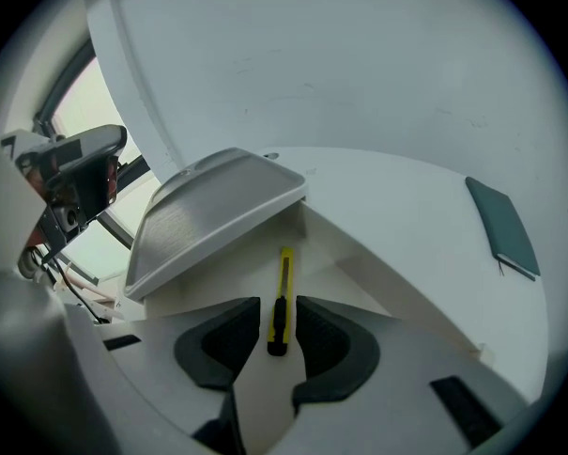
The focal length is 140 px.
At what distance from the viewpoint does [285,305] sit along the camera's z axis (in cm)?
11.7

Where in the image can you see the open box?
(348,263)

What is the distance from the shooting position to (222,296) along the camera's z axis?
0.134 m

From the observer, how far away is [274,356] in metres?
0.093

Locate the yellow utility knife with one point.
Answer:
[280, 308]

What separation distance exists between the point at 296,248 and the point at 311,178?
17.7 centimetres

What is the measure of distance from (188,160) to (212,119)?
0.585 ft

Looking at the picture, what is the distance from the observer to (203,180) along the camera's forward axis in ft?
0.618

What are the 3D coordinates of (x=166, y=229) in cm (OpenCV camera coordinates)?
(-12.9, 0.3, 13.0)

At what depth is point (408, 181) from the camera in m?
0.221

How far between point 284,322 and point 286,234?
98mm

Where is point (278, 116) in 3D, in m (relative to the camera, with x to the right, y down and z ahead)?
(-0.019, -0.394, 0.427)

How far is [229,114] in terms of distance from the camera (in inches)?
15.23

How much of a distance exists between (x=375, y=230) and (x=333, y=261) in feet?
0.256

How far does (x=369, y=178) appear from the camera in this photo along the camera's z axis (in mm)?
247

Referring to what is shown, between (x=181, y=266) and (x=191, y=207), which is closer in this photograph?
(x=181, y=266)

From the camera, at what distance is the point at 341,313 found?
0.069 metres

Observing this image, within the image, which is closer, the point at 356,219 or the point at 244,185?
the point at 244,185

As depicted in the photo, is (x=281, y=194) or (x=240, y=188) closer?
(x=281, y=194)
